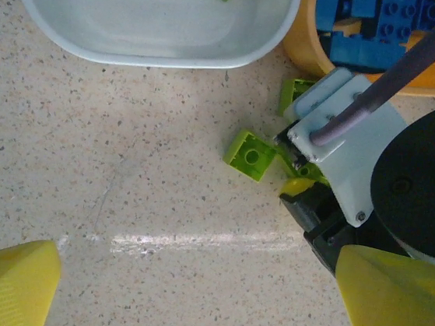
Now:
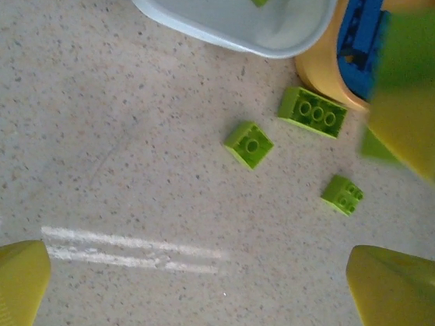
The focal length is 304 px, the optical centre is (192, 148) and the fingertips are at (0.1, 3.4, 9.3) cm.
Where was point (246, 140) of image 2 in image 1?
[243, 151]
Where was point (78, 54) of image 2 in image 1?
[49, 108]
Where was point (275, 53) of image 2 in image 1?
[248, 57]
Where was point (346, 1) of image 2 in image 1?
out of view
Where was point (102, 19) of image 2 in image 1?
[62, 67]
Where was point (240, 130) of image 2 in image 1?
[235, 142]
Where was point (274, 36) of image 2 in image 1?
[250, 30]
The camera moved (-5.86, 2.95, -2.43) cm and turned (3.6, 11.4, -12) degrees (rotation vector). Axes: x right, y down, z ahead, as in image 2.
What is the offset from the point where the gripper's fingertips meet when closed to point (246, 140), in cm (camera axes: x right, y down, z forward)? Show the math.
Same point in image 1: (243, 151)
Lens distortion: small
With the camera's turn undone = (243, 151) rotated by (-3.6, -11.4, 12) degrees = (179, 174)
Parallax in x = 179 − 246 = -67 px
Pixels from centre = 179 − 192 = -13 px
Depth = (focal length × move right − pixels from centre × move ahead) / parallax = (304 × (-5.86) − (-13) × (-2.43)) / (-67) = (-1781.44 − 31.59) / (-67) = -1813.03 / (-67) = 27.1 cm
Right of the camera = (x − centre x) × depth / focal length = (246 − 192) × 27.1 / 304 = 4.8 cm
Down from the camera = (y − centre y) × depth / focal length = (140 − 148) × 27.1 / 304 = -0.7 cm
From the fingertips = (right, down, depth) − fingertips = (4.8, -0.7, 27.1) − (0.1, 3.4, 9.3) = (4.7, -4.1, 17.8) cm
Is that point where the fingertips would close? no
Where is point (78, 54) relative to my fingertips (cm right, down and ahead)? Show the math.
Same point in image 1: (49, 108)
Lens distortion: small
With the camera's turn undone = (49, 108) rotated by (-3.6, -11.4, 12) degrees = (-20, 85)
Parallax in x = -20 − 78 = -98 px
Pixels from centre = -20 − 192 = -212 px
Depth = (focal length × move right − pixels from centre × move ahead) / parallax = (304 × (-5.86) − (-212) × (-2.43)) / (-98) = (-1781.44 − 515.16) / (-98) = -2296.6 / (-98) = 23.4 cm
Right of the camera = (x − centre x) × depth / focal length = (78 − 192) × 23.4 / 304 = -8.8 cm
Down from the camera = (y − centre y) × depth / focal length = (54 − 148) × 23.4 / 304 = -7.2 cm
From the fingertips = (right, down, depth) − fingertips = (-8.8, -7.2, 23.4) − (0.1, 3.4, 9.3) = (-8.9, -10.6, 14.1) cm
Is that point where the fingertips would close? no
